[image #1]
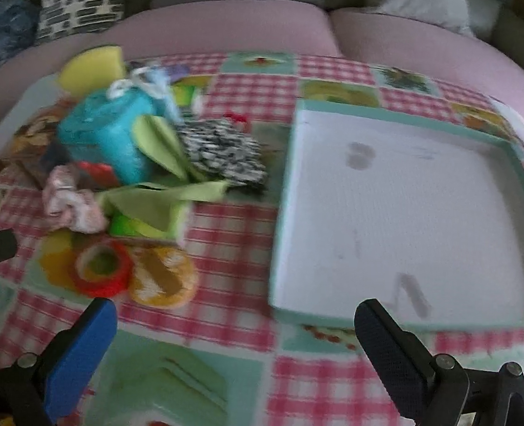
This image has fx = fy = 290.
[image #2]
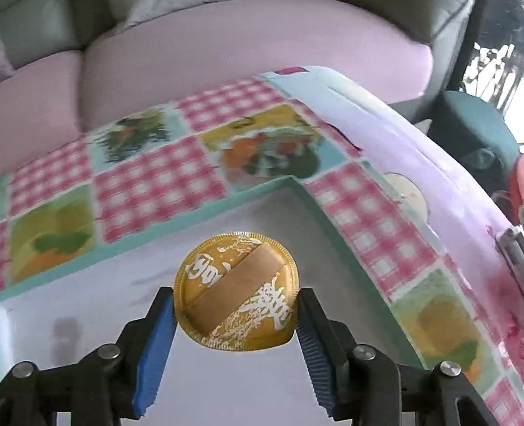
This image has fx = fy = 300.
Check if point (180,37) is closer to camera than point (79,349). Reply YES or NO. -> NO
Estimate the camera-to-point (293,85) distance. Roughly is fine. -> 382 millimetres
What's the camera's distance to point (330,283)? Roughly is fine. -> 212 millimetres
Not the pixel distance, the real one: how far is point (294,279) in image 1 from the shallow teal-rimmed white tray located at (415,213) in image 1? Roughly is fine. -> 132 millimetres
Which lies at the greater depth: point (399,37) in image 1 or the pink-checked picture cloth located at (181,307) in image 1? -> point (399,37) in image 1
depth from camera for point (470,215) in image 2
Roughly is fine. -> 252 millimetres
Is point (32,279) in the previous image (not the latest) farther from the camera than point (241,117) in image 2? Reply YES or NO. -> NO
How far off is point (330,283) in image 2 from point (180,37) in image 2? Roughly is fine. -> 545 millimetres
